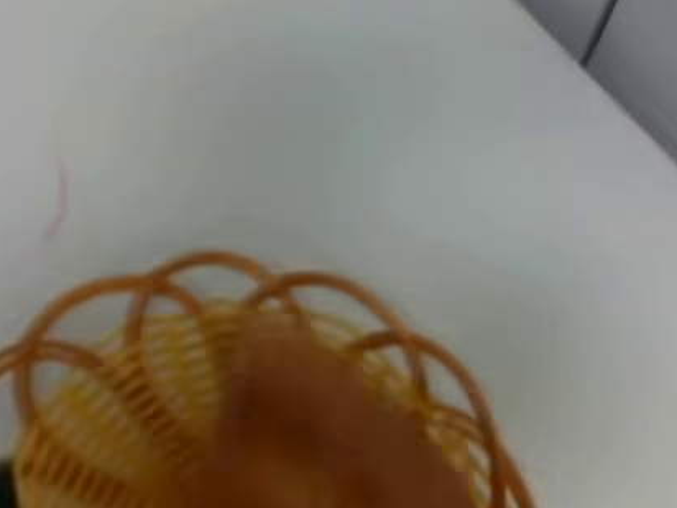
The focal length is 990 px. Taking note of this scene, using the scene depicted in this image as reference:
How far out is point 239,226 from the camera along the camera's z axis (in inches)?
11.57

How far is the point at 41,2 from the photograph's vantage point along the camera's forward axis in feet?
1.072

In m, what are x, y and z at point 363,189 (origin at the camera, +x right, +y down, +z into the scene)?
(0.008, -0.020, 0.306)

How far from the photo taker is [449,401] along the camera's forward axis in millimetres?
275

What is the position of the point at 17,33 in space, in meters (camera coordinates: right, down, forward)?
(-0.101, -0.069, 0.319)

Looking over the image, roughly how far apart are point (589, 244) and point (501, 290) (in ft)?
0.111

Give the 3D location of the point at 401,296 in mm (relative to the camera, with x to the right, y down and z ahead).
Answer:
(19, 12, 289)

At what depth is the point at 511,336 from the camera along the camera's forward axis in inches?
11.29

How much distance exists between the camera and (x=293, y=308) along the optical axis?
27.2cm

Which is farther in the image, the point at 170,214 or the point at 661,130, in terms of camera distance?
the point at 661,130

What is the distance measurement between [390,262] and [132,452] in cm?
9.3

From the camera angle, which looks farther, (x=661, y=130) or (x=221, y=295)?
(x=661, y=130)

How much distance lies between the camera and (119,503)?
0.816ft

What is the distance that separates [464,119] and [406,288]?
0.220 ft

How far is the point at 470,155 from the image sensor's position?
31.7 cm

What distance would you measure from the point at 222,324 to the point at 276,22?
0.384 feet

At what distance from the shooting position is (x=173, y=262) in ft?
0.933

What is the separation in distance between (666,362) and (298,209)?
118mm

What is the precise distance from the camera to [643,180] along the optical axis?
32.1 cm

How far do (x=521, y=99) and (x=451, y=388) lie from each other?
0.358 feet
